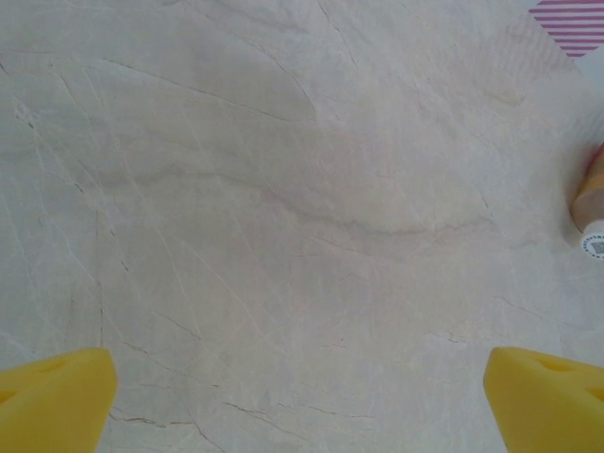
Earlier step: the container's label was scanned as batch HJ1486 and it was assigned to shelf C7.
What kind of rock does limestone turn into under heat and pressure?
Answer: Marble
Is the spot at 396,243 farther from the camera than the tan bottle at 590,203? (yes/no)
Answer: No
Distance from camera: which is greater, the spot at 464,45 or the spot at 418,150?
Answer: That would be the spot at 464,45.
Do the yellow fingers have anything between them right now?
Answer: No, the gripper isn't holding anything.
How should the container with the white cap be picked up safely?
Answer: Grip it gently around the body rather than by the cap.
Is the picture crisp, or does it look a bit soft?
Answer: A bit soft
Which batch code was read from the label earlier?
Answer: HJ1486
